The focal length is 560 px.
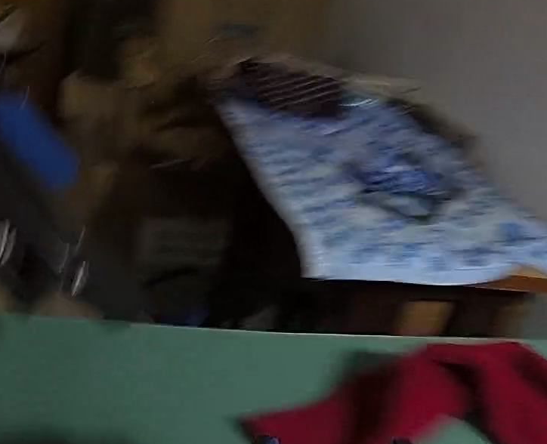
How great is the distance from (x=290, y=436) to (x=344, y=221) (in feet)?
1.156

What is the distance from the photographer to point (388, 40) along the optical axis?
117.7 cm

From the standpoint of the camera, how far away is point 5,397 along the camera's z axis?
0.877ft

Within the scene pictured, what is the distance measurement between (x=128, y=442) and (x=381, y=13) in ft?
3.804

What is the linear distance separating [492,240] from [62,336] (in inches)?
20.80

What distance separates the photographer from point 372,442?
29.3 cm

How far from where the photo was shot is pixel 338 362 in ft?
1.183

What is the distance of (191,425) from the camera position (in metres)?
0.280

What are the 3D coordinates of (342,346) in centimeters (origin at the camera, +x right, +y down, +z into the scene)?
(4.7, 8.5, 37.9)

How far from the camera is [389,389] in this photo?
33.4 centimetres

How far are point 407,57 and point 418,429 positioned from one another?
95.0 centimetres

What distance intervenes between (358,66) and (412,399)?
1.078 metres

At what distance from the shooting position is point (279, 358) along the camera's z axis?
353 millimetres

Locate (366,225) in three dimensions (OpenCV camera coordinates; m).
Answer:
(0.103, 0.003, 0.619)

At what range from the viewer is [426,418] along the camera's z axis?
12.33 inches

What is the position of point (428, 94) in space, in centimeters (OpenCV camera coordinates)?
(29.1, -25.2, 103.9)

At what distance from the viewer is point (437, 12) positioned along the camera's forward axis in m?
1.029
